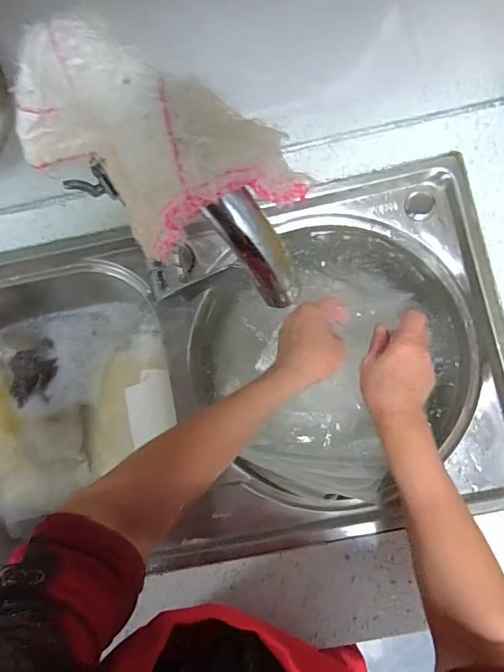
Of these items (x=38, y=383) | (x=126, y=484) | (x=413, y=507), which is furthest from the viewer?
(x=38, y=383)

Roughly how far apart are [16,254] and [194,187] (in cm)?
47.4

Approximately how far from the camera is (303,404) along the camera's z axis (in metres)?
0.554

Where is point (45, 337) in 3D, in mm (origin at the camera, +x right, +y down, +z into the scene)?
(-312, 6, 682)

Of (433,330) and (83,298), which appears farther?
(83,298)

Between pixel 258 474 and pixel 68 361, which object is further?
pixel 68 361

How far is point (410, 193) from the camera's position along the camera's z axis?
0.565 metres

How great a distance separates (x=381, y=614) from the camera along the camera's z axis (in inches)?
17.98

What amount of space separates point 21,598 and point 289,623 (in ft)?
1.054

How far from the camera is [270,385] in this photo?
1.452ft

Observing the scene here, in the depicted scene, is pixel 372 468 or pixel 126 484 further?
pixel 372 468

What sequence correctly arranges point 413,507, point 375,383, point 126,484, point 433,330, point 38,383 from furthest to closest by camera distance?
point 38,383 → point 433,330 → point 375,383 → point 413,507 → point 126,484

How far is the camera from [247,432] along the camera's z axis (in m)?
0.432

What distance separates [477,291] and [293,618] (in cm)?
42.5

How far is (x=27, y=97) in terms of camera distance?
9.46 inches

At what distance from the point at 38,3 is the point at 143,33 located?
5.10 inches

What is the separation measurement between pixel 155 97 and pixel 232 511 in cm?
43.8

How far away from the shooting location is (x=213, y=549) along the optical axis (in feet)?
1.600

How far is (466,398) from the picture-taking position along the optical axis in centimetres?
53.1

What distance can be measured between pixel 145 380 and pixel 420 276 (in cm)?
39.7

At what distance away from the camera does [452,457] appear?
1.683 feet

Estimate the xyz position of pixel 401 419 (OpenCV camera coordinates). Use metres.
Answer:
(0.145, 0.083, 0.432)

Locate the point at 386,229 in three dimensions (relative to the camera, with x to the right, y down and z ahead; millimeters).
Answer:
(164, -127, 571)
